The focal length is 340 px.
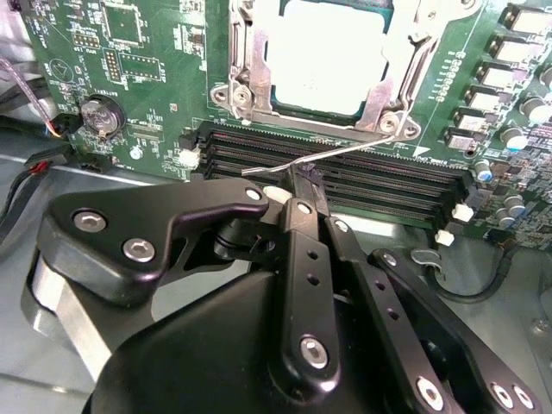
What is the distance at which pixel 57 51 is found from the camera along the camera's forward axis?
167 millimetres

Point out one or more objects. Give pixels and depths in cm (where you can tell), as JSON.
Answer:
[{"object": "cpu cover", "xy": [248, 60], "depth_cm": 14.7}, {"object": "thin wire locking lever", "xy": [336, 152]}, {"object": "coin battery", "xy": [97, 116], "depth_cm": 18.3}]

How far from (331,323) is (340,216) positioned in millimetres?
142

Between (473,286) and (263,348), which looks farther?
(473,286)

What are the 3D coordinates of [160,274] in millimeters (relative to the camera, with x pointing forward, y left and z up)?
(70, 24, -14)

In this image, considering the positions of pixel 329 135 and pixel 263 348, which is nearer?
pixel 263 348

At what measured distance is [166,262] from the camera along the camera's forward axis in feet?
0.240

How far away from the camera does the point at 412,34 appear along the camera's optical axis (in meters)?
0.130

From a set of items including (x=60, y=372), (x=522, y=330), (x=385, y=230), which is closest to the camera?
(x=60, y=372)

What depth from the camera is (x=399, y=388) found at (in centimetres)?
6.5

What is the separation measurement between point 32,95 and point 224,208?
0.441 ft

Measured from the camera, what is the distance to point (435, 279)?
0.608 ft

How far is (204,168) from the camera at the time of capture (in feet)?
0.607

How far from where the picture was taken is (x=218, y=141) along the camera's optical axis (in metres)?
0.184

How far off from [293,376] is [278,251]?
0.048 metres

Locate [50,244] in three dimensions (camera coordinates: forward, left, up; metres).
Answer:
(0.068, 0.045, -0.008)

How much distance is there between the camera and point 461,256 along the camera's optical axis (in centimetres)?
19.9

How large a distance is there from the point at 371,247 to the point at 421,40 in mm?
112
